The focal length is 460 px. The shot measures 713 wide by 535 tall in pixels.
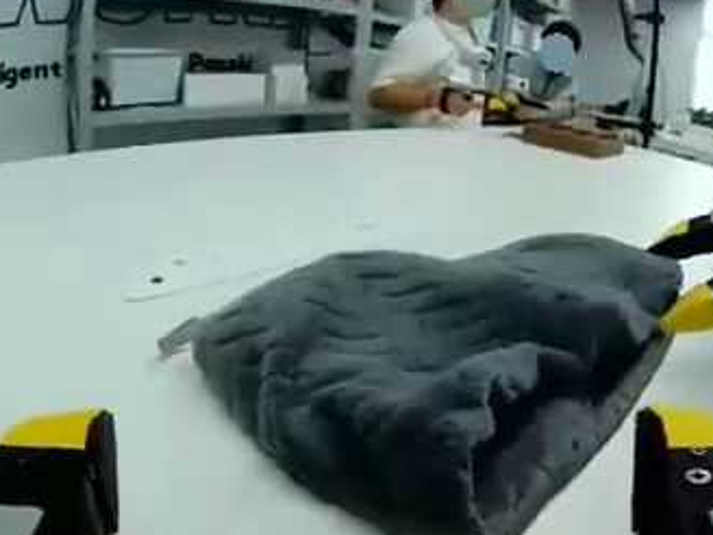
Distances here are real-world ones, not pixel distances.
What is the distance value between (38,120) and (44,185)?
1.915 meters

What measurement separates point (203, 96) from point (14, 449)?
2.305 meters

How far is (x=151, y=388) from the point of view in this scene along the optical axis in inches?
8.83

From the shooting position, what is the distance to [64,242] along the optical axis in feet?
1.247

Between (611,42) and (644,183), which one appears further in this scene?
(611,42)

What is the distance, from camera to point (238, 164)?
71.9 centimetres

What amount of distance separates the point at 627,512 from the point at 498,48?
373.8 centimetres

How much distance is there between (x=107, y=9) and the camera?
1.892m

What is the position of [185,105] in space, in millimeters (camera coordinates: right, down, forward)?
(-839, -767, 2037)

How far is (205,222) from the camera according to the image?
458 mm

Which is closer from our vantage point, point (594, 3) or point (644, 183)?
point (644, 183)

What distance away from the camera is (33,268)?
32.3cm

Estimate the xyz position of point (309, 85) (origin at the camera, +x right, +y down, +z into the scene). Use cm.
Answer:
(-31.3, -117.8, 284.1)

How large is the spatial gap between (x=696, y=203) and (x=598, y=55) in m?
5.328

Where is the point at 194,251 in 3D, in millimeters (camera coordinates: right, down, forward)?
(-144, -12, 392)

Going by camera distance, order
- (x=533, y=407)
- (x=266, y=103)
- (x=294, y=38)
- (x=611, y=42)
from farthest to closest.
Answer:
(x=611, y=42) → (x=294, y=38) → (x=266, y=103) → (x=533, y=407)

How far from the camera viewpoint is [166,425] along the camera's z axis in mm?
201

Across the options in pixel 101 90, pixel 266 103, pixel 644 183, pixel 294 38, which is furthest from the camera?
pixel 294 38

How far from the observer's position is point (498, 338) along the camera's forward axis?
0.722ft

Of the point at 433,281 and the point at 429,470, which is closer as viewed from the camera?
the point at 429,470

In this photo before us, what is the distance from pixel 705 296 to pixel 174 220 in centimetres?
47.5

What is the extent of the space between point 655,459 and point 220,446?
0.176m

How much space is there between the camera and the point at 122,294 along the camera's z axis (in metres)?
0.309
